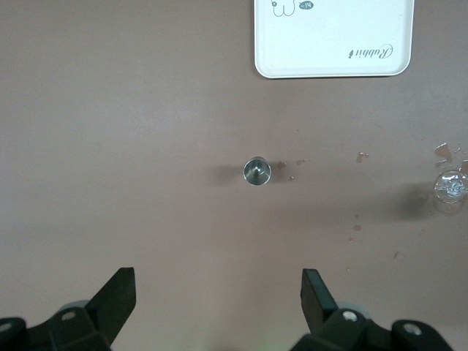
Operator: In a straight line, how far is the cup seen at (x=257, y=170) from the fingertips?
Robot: The distance separating the cup seen at (x=257, y=170) from the fingertips is 0.45 meters.
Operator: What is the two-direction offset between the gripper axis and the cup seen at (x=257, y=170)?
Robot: To line the gripper up with the cup seen at (x=257, y=170) in its own frame, it should move 0.05 meters to the right and 0.04 meters up.
